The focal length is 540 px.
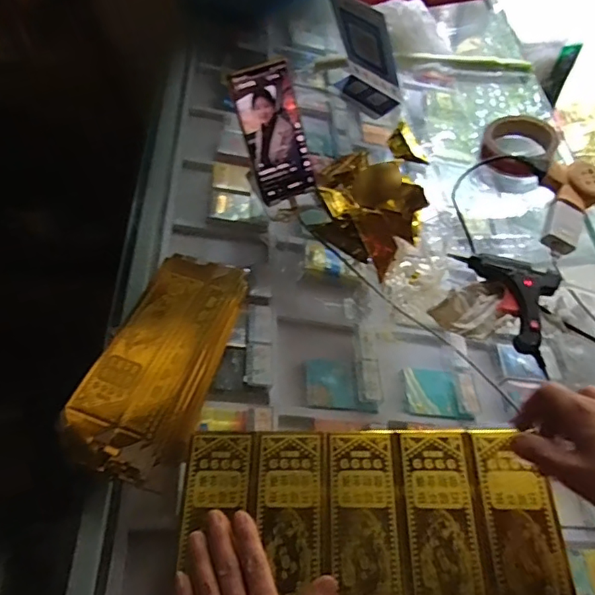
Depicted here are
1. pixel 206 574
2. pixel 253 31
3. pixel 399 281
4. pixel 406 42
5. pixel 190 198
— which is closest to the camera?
pixel 206 574

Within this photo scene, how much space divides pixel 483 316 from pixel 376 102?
0.44 metres

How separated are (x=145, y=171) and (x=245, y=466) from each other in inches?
18.94

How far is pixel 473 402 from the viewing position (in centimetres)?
69.7

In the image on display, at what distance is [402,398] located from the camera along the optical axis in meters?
0.69

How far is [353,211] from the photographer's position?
2.149 feet

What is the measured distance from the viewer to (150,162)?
0.79 m

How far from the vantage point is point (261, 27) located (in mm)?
1078

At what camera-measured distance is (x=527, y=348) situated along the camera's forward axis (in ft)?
1.85

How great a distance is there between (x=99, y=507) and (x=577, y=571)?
53.9 cm

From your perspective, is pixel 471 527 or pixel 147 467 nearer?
pixel 471 527

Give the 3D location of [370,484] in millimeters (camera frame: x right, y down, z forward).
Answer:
(65, 166, 474)

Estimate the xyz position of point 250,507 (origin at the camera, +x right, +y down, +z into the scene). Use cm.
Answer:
(-4.1, 18.5, 47.2)

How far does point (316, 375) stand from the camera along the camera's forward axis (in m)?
0.68

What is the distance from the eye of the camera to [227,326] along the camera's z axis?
0.60 meters

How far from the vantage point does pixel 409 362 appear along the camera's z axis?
0.72m

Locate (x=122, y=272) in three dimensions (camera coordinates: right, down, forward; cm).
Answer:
(-22.4, -3.2, 68.9)

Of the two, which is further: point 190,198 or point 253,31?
point 253,31

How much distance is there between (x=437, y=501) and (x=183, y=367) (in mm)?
280

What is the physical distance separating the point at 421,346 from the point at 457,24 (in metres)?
0.85

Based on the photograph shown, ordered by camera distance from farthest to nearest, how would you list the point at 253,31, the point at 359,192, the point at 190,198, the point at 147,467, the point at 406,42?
the point at 253,31
the point at 406,42
the point at 190,198
the point at 359,192
the point at 147,467

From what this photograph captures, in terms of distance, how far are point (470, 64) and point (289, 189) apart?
39.8 cm

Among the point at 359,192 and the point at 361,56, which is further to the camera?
the point at 361,56
